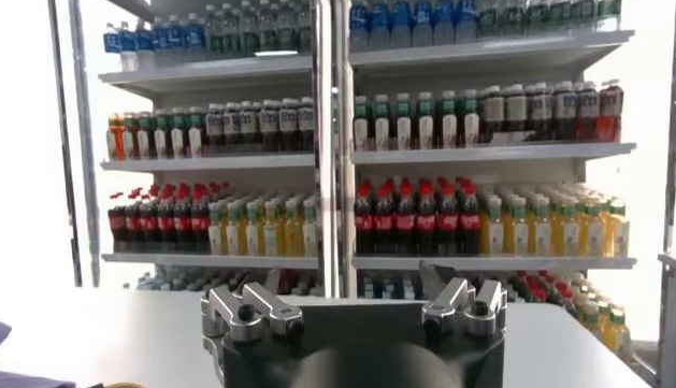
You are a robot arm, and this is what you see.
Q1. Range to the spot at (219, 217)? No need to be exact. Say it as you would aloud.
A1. one hundred thirty-three centimetres

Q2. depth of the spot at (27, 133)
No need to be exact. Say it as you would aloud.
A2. two hundred sixteen centimetres

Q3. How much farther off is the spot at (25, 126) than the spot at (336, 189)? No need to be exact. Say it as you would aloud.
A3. one hundred centimetres

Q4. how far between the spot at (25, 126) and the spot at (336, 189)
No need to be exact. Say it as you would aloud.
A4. two hundred sixteen centimetres

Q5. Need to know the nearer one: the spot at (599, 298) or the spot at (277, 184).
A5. the spot at (599, 298)

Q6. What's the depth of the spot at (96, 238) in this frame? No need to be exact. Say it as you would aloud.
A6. two hundred fifteen centimetres

